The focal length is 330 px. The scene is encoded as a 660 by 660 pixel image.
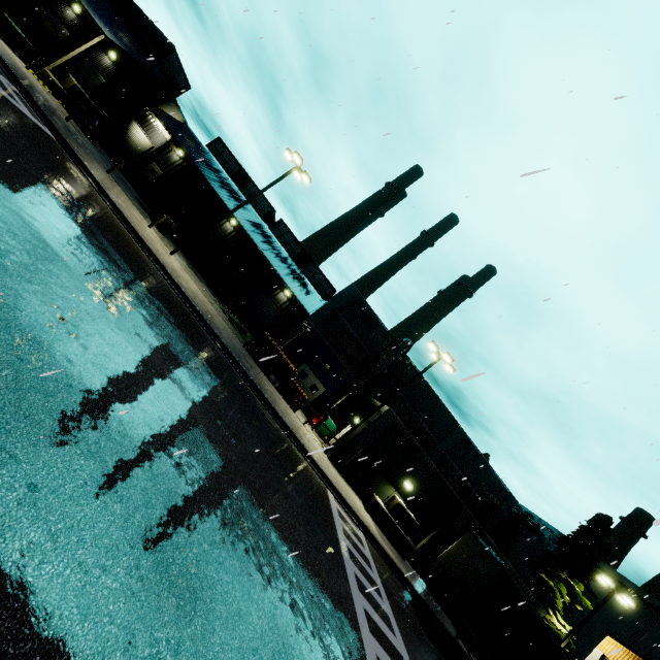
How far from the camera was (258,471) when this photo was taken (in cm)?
895

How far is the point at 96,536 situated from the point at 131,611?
80 cm

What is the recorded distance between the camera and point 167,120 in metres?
30.8

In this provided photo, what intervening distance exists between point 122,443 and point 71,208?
9057 millimetres

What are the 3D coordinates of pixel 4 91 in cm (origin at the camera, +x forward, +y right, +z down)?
(1270, -1252, -919)

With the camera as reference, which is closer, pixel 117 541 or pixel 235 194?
pixel 117 541

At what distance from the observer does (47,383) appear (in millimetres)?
4316

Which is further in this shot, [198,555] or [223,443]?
[223,443]

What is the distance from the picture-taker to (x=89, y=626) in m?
2.82

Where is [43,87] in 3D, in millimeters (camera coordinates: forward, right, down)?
(22281, -19322, -16398)

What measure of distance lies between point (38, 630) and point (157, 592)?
4.35 ft

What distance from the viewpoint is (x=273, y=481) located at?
376 inches

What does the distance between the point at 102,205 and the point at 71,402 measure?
1324cm

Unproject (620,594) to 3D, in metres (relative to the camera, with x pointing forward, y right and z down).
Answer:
(22.30, 19.61, 17.87)

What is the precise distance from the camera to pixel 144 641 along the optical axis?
3.15 metres

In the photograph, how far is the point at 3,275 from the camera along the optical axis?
5016 millimetres

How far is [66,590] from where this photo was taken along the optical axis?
9.36 feet

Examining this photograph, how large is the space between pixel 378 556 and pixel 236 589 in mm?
13115

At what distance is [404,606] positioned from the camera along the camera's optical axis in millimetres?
13203

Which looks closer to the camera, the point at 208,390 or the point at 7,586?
the point at 7,586

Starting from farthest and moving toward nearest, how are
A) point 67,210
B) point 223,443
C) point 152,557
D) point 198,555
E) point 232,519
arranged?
point 67,210, point 223,443, point 232,519, point 198,555, point 152,557

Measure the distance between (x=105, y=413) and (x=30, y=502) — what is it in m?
1.97

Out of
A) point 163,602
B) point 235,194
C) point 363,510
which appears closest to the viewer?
point 163,602
